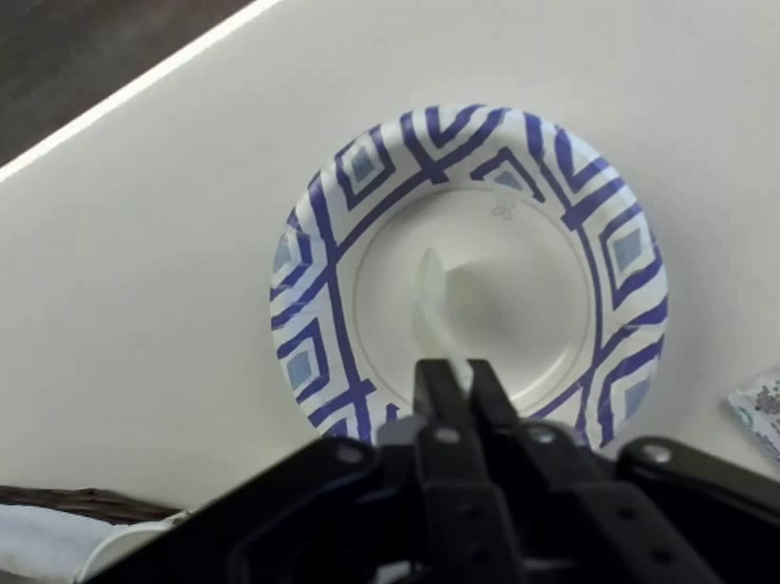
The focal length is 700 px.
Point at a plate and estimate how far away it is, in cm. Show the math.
Pixel: (465, 188)
Edges: (271, 269), (665, 279)
Size in pixels = √((665 − 271)² + (279 − 269)²) = 394 px
True size ≈ 14.6 cm
Distance = focal length × true size ÷ size in pixels = 700 × 14.6 ÷ 394 = 25.9 cm
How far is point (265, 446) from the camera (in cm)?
34.2
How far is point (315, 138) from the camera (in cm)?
31.1
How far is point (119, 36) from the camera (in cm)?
139.8
